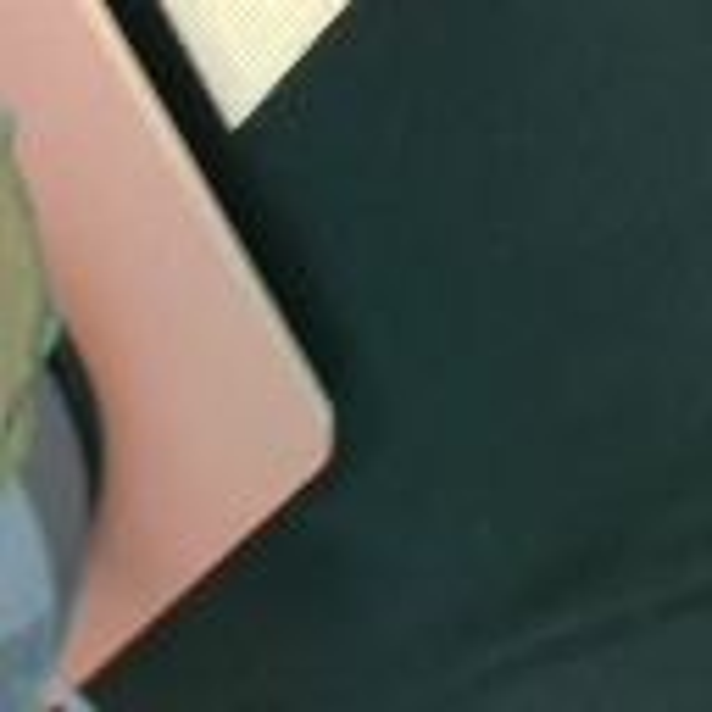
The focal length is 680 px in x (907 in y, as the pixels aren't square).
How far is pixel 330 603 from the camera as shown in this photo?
0.310 m

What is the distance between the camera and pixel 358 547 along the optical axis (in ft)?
0.984

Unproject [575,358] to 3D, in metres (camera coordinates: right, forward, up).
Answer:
(0.087, 0.268, 0.001)

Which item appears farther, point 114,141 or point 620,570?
point 620,570

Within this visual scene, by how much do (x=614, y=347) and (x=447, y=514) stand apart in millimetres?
86

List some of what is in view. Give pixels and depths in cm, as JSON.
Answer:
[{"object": "placemat", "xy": [264, 41], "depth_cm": 23.2}, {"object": "stove", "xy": [180, 392], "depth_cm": 24.6}]

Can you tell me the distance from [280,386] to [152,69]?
93 mm

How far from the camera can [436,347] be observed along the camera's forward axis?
26.8cm

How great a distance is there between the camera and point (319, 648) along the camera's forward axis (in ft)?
1.045

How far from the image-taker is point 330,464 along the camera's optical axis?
286 millimetres

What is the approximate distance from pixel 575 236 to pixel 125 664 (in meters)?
0.248

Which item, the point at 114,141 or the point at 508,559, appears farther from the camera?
the point at 508,559

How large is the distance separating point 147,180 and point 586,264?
6.26 inches

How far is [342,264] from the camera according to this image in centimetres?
25.7

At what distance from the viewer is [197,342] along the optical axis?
0.239m

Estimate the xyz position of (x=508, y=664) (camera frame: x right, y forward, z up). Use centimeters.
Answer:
(7.2, 31.9, -10.6)

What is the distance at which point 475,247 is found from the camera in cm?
25.4
